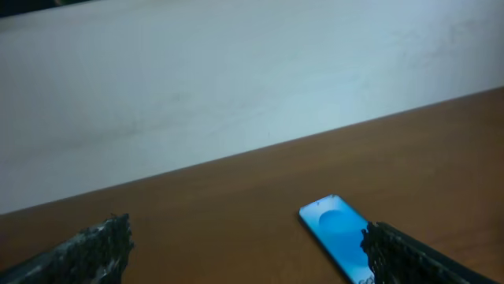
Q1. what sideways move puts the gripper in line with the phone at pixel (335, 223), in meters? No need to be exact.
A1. 0.12m to the right or so.

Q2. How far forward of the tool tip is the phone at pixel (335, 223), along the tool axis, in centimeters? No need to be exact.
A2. 21cm in the pointing direction.

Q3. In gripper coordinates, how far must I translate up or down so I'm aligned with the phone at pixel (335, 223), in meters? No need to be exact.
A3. Go 0.20m down.

